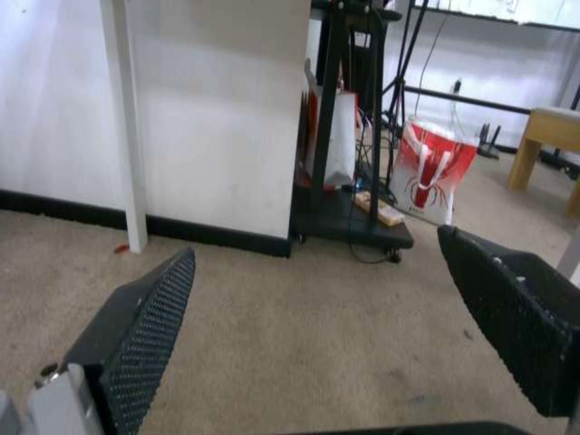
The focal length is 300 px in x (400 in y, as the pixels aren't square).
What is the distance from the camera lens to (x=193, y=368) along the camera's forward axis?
0.59m

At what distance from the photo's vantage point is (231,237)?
0.90 meters

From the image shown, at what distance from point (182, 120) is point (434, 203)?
3.385ft

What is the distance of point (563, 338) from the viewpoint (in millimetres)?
70

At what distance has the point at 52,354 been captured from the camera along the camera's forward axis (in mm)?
567

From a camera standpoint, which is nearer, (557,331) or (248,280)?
(557,331)

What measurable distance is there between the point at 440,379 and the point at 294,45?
2.229 ft

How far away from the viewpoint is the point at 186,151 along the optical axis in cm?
82.5

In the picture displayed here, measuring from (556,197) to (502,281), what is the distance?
2568mm

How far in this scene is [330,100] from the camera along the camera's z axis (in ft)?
2.91

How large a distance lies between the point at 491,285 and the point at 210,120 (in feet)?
2.59

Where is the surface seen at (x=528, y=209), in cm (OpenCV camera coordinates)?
(135.7, -5.9, 167.4)

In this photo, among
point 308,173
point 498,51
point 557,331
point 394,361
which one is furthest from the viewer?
point 498,51

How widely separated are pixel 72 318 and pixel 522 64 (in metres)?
3.44

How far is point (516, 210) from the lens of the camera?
1640mm

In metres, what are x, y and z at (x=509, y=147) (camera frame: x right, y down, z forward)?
(2.103, -0.553, 2.828)

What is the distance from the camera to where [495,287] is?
0.09m

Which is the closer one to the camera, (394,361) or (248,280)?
(394,361)

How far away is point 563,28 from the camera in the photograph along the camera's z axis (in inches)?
89.98

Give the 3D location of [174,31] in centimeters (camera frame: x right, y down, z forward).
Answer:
(-28.7, -35.6, 72.5)

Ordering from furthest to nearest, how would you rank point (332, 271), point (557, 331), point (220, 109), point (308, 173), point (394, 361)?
point (308, 173), point (332, 271), point (220, 109), point (394, 361), point (557, 331)

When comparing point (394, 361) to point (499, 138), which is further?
point (499, 138)

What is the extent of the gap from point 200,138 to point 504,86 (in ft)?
9.78
